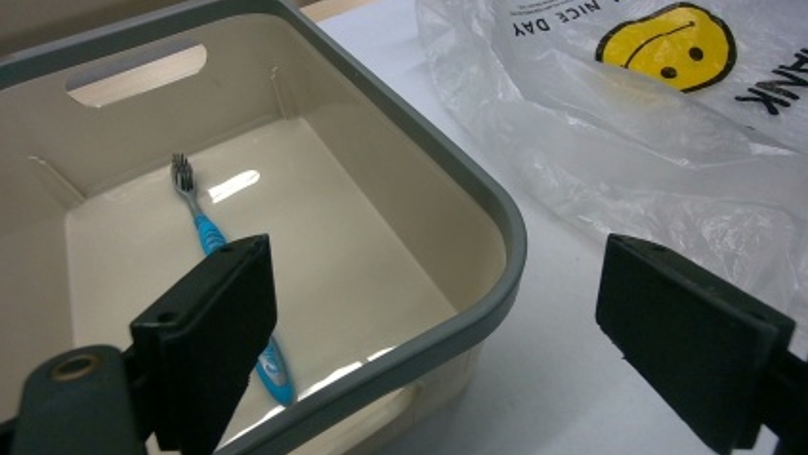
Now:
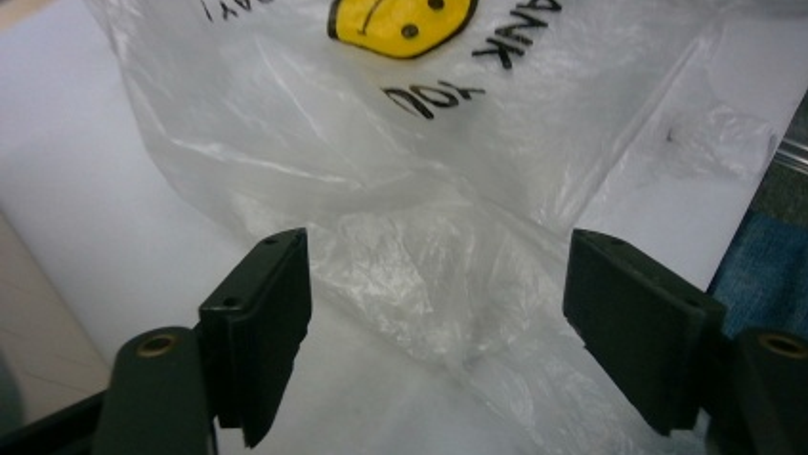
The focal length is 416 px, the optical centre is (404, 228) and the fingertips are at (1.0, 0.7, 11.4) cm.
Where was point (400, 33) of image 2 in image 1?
[659, 72]
